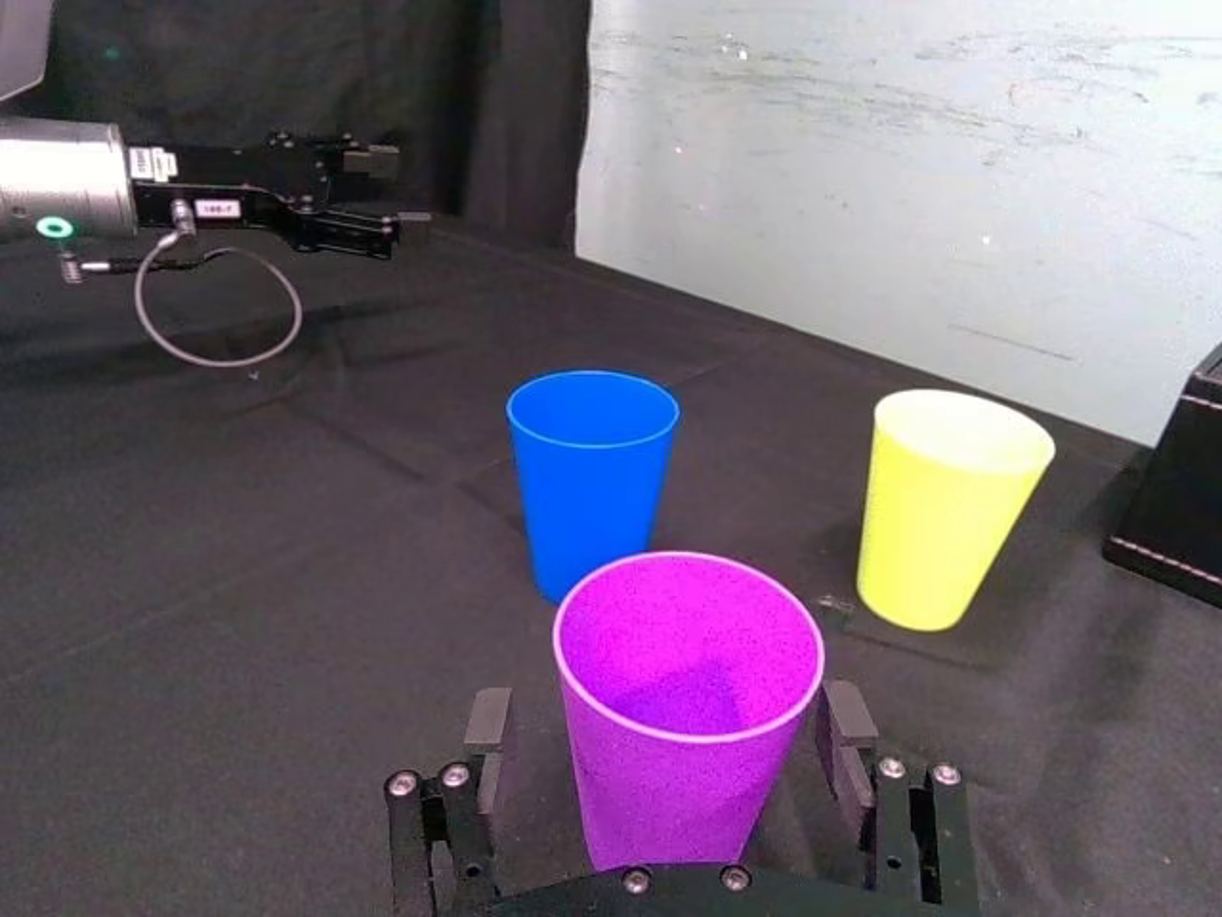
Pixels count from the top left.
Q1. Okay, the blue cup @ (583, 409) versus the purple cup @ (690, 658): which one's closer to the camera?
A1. The purple cup

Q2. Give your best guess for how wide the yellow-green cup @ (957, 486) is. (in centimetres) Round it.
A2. 5 centimetres

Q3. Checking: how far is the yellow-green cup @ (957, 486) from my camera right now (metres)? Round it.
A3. 0.26 metres

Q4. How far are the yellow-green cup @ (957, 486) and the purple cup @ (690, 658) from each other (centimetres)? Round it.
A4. 11 centimetres

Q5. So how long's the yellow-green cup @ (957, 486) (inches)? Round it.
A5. 4 inches

